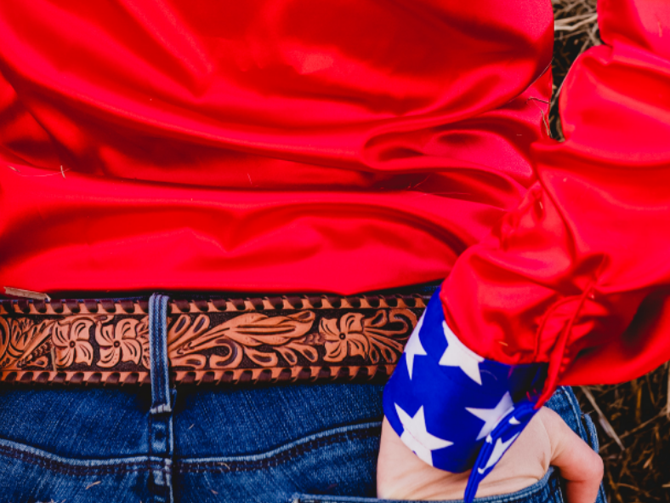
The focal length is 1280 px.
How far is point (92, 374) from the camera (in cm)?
65.2
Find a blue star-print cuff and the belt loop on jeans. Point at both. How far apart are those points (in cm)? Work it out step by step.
Blue star-print cuff: at (459, 401), depth ≈ 60.2 cm
Belt loop on jeans: at (158, 354), depth ≈ 64.2 cm
Offset in the image plane ≈ 14.5 cm
Depth offset = 64.2 − 60.2 = 4.0 cm
Total distance = √(offset in the image plane² + depth offset²) = √(14.5² + 4.0²) = 15.0 cm
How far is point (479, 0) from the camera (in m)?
0.675
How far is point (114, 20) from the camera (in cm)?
67.3
